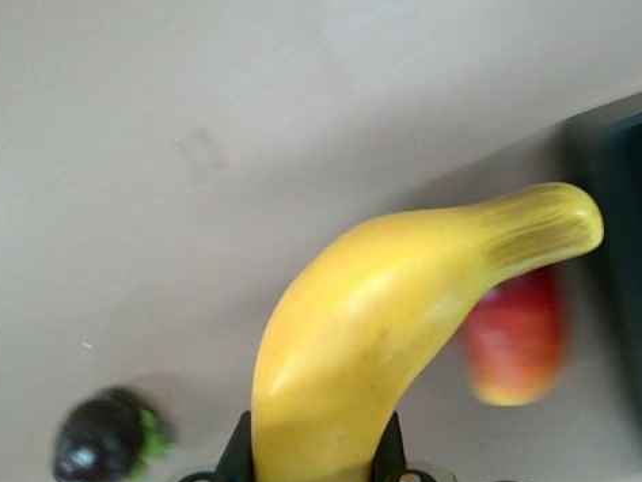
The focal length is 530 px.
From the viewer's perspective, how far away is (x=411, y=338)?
0.135 m

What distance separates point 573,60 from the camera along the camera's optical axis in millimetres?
281

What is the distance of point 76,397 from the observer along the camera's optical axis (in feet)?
1.277

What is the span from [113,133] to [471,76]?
0.215 m

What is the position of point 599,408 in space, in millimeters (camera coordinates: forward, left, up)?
(343, -189, -113)

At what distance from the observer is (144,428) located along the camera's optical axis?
1.204ft

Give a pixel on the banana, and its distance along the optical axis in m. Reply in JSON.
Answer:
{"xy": [376, 345], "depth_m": 0.133}

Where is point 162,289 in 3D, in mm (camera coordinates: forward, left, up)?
(354, 105, -32)

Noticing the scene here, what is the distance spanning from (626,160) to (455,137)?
0.328 ft

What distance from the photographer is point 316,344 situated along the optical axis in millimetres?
135

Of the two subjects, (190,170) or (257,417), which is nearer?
(257,417)

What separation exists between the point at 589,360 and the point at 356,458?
0.866ft

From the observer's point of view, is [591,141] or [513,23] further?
[513,23]

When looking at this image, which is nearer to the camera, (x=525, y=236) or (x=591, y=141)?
(x=525, y=236)

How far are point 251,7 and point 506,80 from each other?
0.148 m

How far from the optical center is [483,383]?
310 millimetres

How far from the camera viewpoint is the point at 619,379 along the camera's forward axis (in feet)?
1.102

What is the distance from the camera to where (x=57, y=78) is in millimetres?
320
